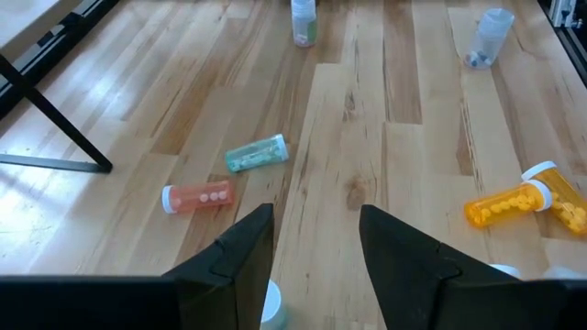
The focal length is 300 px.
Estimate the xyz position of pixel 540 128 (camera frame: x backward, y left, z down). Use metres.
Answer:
(-0.308, -0.257, -0.041)

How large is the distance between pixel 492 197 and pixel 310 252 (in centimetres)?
16.6

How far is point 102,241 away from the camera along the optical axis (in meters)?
0.28

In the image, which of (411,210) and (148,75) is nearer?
(411,210)

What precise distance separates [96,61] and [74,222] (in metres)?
0.28

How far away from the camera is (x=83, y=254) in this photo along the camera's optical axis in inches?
10.73

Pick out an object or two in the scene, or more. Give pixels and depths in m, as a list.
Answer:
- white cap [273, 307]: 0.177 m

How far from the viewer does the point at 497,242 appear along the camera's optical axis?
246 millimetres

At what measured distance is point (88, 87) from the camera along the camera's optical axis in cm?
41.5

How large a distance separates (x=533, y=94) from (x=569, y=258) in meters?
0.19

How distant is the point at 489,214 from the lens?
0.816ft

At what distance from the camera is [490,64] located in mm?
367

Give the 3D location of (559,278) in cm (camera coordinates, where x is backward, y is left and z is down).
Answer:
(-22.9, -20.6, 8.6)

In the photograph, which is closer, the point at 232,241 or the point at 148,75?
the point at 232,241

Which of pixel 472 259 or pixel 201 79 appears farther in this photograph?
pixel 201 79

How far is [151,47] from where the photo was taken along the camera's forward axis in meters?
0.46

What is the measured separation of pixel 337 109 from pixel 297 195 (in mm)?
123

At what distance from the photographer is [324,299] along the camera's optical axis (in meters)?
0.23
